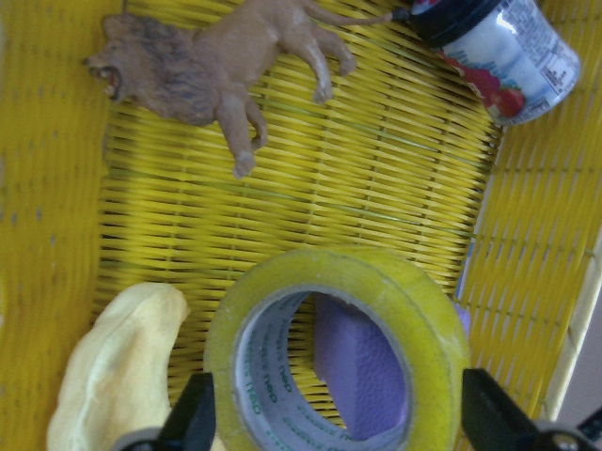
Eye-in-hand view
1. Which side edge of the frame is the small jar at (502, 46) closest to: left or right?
right
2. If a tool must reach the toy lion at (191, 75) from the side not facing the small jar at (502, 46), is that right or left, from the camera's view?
left
